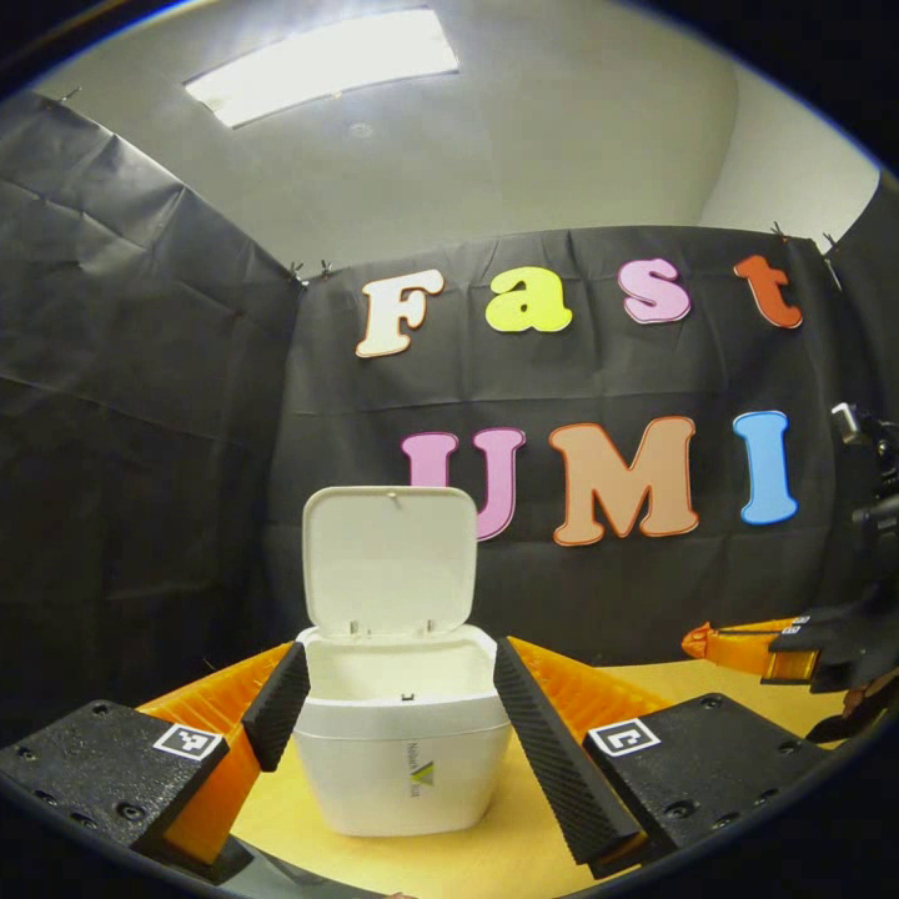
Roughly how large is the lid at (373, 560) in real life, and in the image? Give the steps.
Real size ≈ 19.7 cm
Edge pixels: (304, 562), (475, 558)
Size in pixels = √((475 − 304)² + (562 − 558)²) = 171 px
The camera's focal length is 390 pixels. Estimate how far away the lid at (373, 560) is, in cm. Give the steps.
Distance from the camera = focal length × real size ÷ size in pixels = 390 × 19.7 ÷ 171 = 44.9 cm
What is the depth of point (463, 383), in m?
0.978
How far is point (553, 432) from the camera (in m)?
0.867
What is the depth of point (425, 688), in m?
0.408
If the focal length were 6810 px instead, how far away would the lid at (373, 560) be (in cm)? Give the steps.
Distance from the camera = focal length × real size ÷ size in pixels = 6810 × 19.7 ÷ 171 = 784.5 cm
